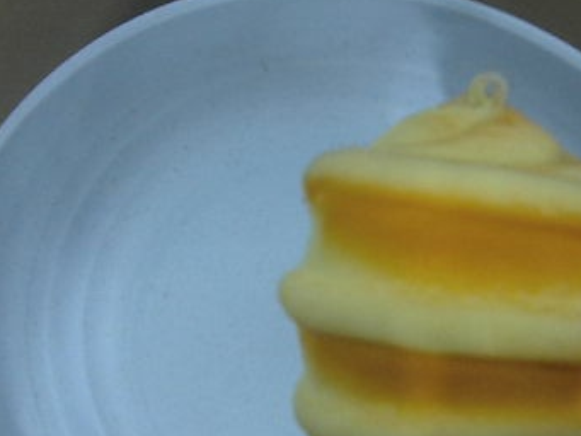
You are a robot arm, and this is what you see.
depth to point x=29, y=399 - 221 mm.
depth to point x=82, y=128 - 188 mm.
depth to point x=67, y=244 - 209 mm.
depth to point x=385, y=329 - 105 mm.
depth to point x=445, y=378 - 105 mm.
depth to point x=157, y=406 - 226 mm.
